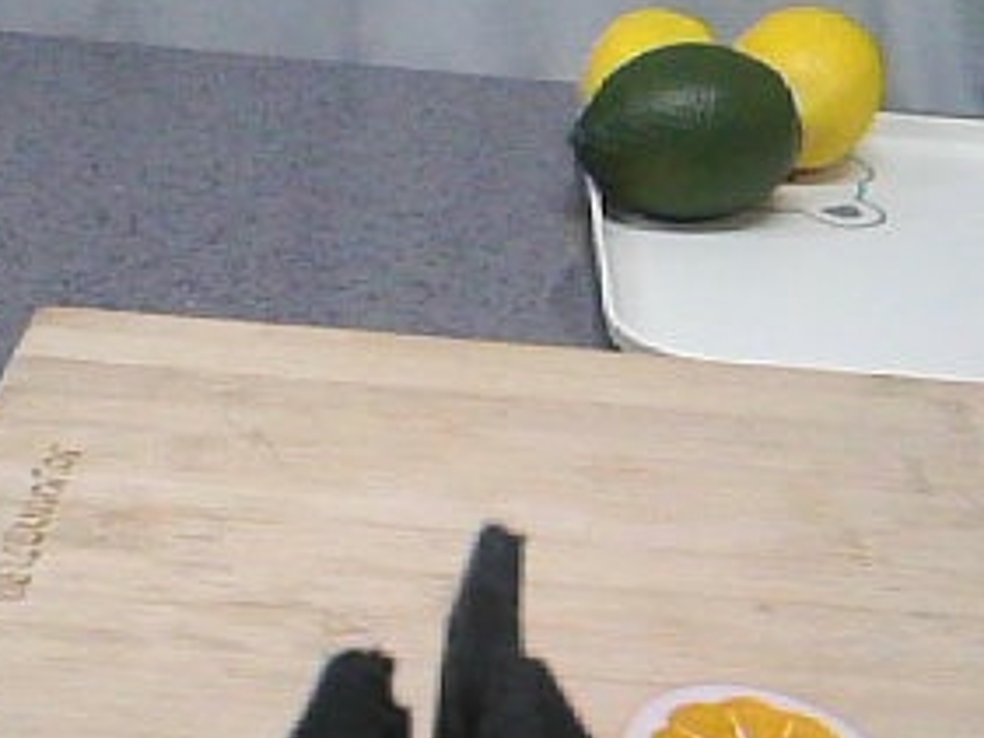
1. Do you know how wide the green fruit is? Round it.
Around 0.08 meters across.
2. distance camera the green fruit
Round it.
Depth: 0.64 meters.
